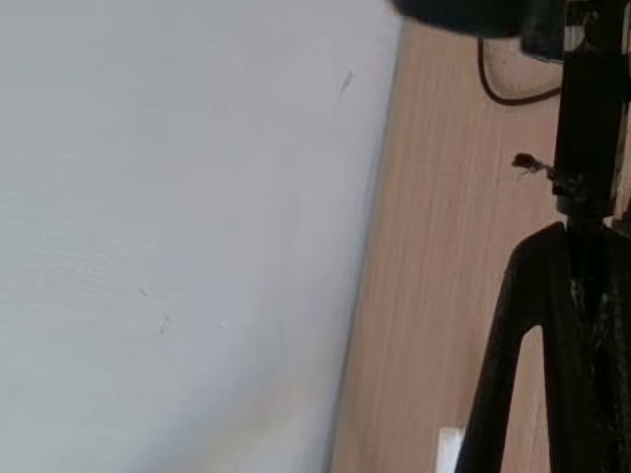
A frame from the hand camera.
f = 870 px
Of the point at (x=365, y=303) and the point at (x=602, y=66), the shallower in depth is the point at (x=602, y=66).
The segment joining the point at (x=134, y=121) and the point at (x=365, y=303) has a length of 16 centimetres.
In this image, the depth of the point at (x=240, y=86) is roughly 49 centimetres.
The point at (x=602, y=66) lies at a distance from the point at (x=359, y=113) of about 43 centimetres.
The camera is separated from the point at (x=166, y=295) by 47 centimetres.
The 3D distance between the point at (x=166, y=295) and the point at (x=141, y=105) comes to 9 centimetres.
